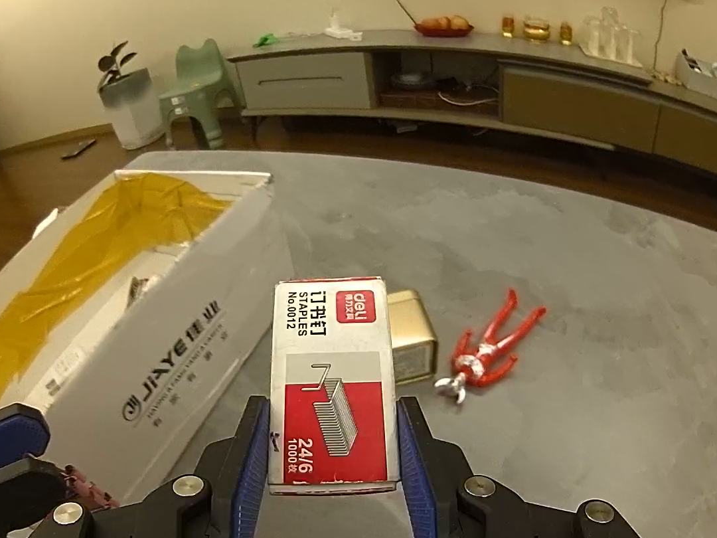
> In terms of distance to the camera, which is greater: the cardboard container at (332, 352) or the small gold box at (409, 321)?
The small gold box, I'd say.
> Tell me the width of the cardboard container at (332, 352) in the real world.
The cardboard container at (332, 352): about 36 millimeters.
